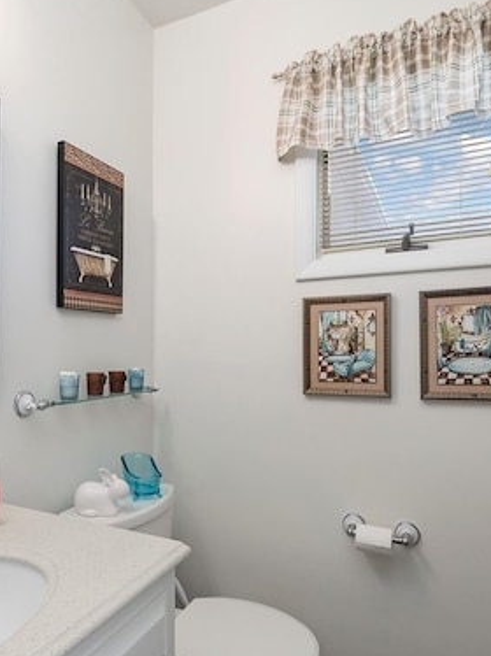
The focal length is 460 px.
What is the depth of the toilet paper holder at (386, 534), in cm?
145.4
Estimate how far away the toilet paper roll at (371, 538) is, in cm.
143.3
